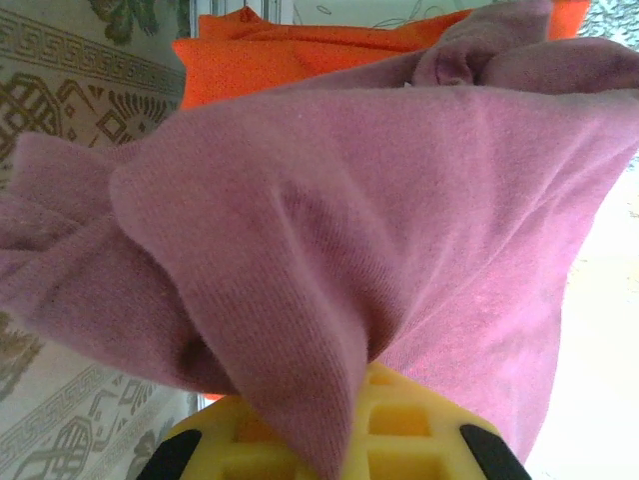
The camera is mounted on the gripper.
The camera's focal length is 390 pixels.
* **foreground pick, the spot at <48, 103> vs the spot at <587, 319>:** The spot at <48, 103>.
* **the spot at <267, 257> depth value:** 2.0 in.
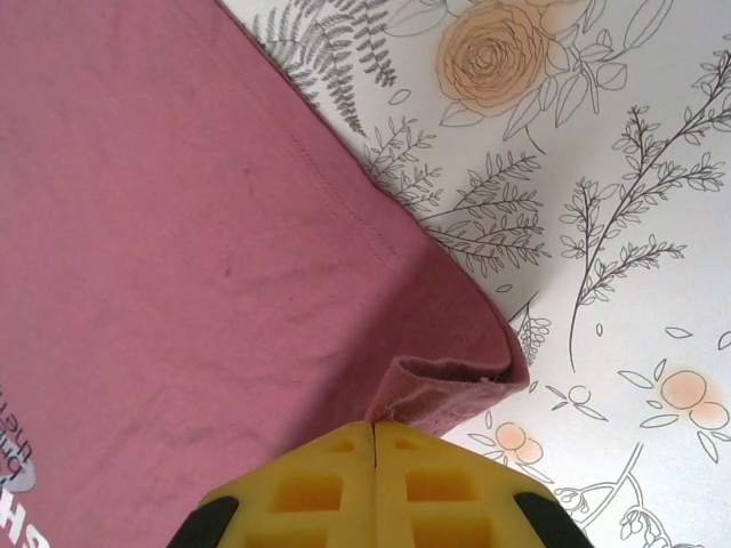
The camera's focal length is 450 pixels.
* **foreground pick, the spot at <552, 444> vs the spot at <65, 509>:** The spot at <552, 444>.
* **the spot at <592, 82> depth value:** 5.7 in.
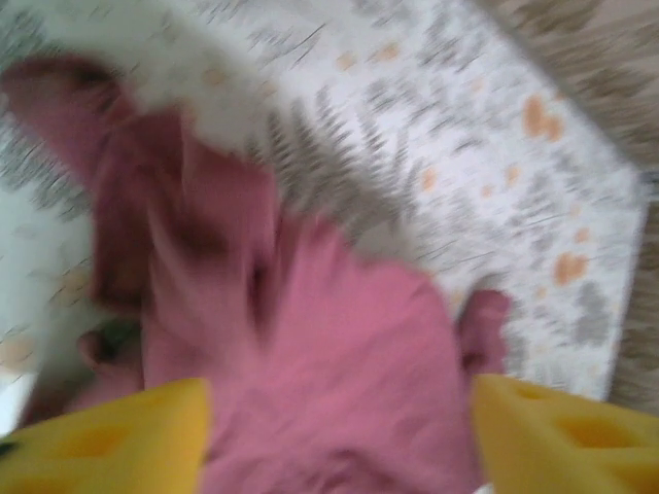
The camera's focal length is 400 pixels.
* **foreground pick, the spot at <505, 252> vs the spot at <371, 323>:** The spot at <371, 323>.
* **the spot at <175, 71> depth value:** 7.7 in.
